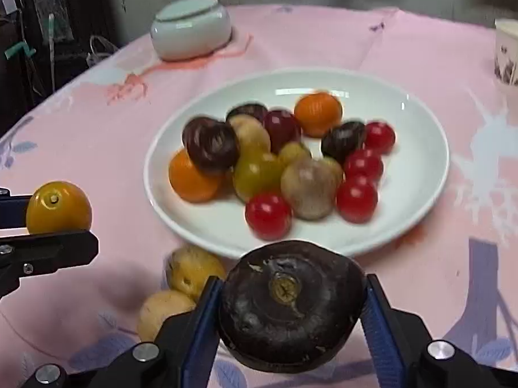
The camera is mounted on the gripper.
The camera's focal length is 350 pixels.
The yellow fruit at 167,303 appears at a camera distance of 190 mm.
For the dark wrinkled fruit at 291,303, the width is 43 mm.
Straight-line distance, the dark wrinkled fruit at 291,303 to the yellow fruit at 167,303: 117 mm.
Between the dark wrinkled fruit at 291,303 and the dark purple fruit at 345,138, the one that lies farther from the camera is the dark purple fruit.
